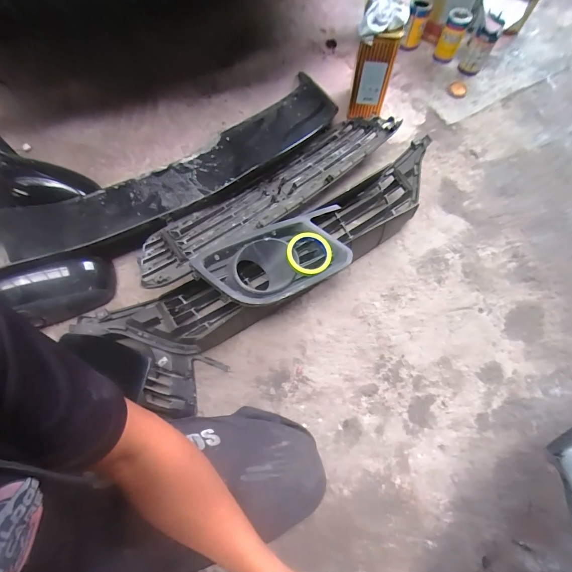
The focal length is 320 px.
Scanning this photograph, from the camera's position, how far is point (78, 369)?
29.4cm

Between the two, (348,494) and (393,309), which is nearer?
(348,494)

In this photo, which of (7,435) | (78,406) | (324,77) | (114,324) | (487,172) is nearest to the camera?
(7,435)

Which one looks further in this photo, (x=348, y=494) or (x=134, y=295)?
(x=134, y=295)

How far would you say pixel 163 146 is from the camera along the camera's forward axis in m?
0.933

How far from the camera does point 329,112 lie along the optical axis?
0.888 meters

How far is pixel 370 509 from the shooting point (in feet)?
2.190

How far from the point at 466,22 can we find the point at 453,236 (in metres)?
0.772

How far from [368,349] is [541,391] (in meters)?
0.433

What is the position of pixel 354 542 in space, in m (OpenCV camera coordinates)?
(0.139, 0.519, 0.646)

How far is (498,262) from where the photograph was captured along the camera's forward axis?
0.874 m

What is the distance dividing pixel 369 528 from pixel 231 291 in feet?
1.843

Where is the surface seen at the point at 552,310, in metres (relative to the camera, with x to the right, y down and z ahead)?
(0.701, 0.066, 0.840)

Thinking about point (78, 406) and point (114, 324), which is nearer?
point (78, 406)

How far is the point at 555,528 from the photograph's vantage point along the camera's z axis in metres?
0.689

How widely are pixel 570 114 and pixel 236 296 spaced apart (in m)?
1.274

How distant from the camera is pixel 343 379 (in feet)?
2.441

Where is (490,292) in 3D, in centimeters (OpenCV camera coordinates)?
(54.3, 1.8, 84.7)

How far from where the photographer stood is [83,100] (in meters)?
1.105

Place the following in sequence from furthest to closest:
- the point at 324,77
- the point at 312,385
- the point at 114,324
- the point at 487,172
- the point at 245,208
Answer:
the point at 324,77 > the point at 487,172 > the point at 245,208 > the point at 312,385 > the point at 114,324

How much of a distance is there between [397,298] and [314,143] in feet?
1.624

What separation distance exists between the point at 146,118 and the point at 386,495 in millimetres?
1155

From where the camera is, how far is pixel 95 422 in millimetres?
289
